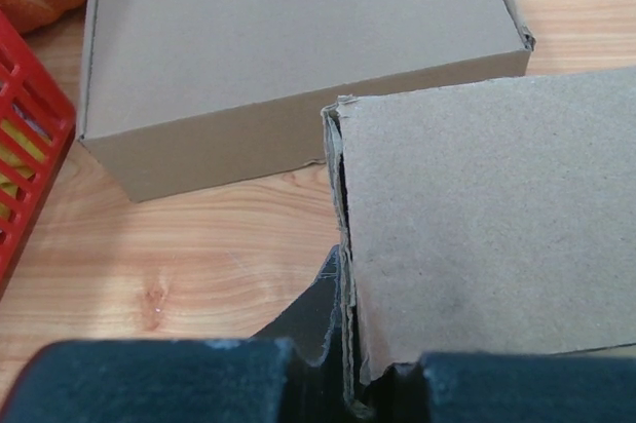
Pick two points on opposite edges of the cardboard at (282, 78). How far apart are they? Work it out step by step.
True span ≈ 24.1 cm
Edges: (82, 78), (486, 78)
Apparent span = 486 − 82 = 404 px
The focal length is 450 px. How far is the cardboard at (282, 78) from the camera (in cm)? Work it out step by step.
Distance from the camera = focal length × true span / apparent span = 450 × 24.1 / 404 = 26.8 cm
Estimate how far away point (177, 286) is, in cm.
26.9
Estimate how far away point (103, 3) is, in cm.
28.7
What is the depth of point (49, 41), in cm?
36.2
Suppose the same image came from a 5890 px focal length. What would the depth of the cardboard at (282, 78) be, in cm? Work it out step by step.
Distance from the camera = focal length × true span / apparent span = 5890 × 24.1 / 404 = 351.4 cm
